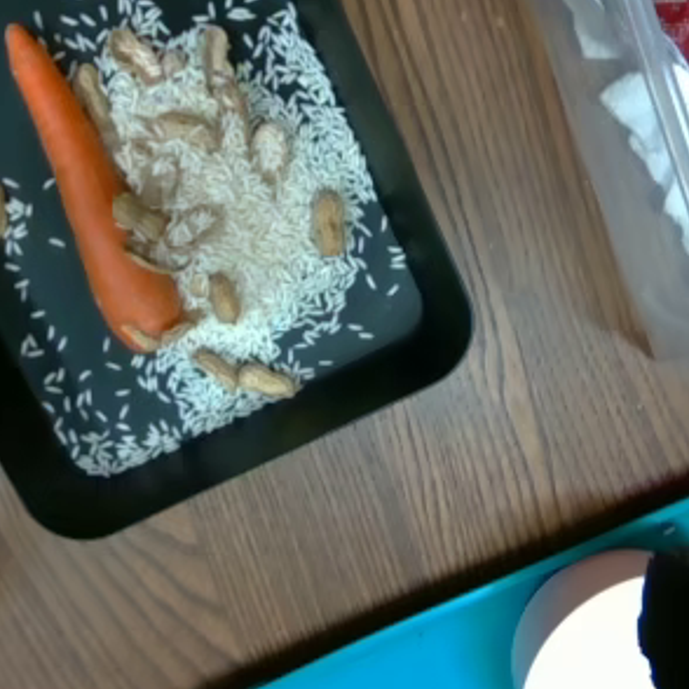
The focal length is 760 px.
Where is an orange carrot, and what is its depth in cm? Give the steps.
Location: (83, 176)
Edge pixels: (5, 33), (157, 337)
Apparent span = sqrt((157 - 5)^2 + (337 - 33)^2) = 340 px
True span ≈ 13.4 cm
Depth = focal length * true span / apparent span = 760 * 13.4 / 340 = 30.0 cm
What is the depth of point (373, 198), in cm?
31.7
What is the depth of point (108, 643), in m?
0.347
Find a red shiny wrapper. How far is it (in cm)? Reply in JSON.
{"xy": [680, 1], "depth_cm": 26.4}
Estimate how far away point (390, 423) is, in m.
0.336
